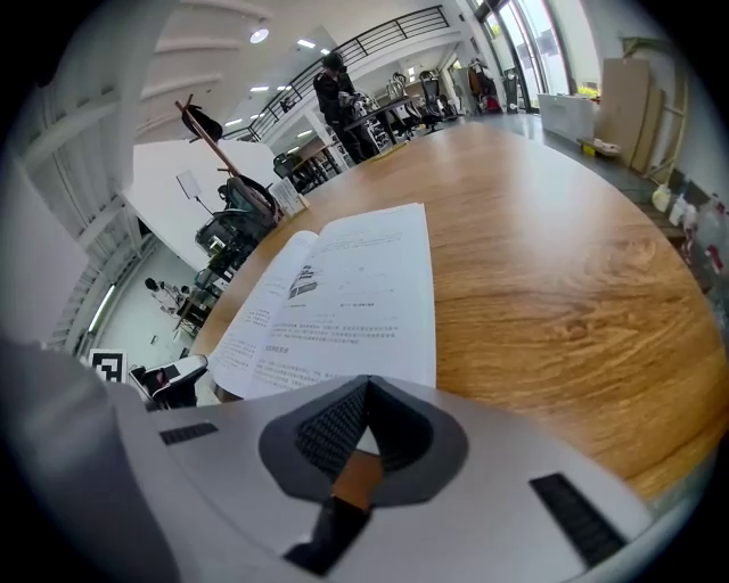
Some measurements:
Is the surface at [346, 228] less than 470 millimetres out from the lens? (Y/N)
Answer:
Y
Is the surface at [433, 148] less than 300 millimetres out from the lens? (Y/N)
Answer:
N
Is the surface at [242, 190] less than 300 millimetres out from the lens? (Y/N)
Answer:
N
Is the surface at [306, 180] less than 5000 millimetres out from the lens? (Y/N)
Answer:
Y
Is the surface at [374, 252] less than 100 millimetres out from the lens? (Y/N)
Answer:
N
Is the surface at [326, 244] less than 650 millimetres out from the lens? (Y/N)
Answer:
Y
